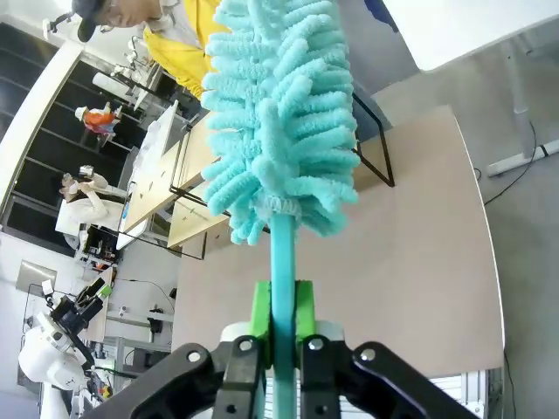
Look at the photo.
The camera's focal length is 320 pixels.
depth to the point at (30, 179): 485.9 centimetres
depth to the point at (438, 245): 59.4 centimetres
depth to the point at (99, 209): 222.8 centimetres
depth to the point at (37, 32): 428.3 centimetres
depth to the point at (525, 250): 109.9 centimetres
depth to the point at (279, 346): 11.9 centimetres
